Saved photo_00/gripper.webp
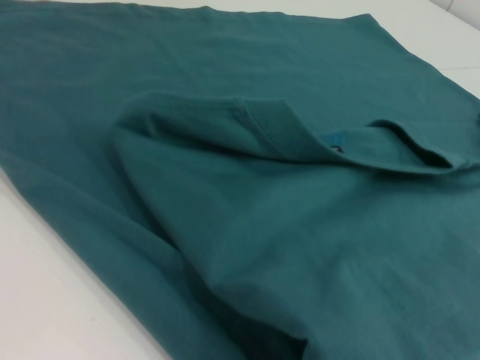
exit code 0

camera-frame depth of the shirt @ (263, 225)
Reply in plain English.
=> Approximately 10.8 in.
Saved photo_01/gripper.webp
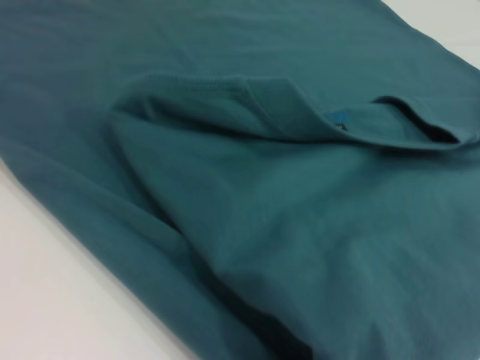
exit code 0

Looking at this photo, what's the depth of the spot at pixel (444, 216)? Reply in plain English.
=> It's roughly 12.3 in from the lens.
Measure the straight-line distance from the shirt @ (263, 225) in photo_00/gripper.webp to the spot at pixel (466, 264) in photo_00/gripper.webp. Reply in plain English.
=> About 5.6 in, straight-line.
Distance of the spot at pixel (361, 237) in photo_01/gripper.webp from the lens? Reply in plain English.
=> Its depth is about 10.8 in.
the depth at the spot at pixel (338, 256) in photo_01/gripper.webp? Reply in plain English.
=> Looks like 10.0 in.
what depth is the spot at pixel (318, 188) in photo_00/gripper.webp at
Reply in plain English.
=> Looks like 12.6 in.
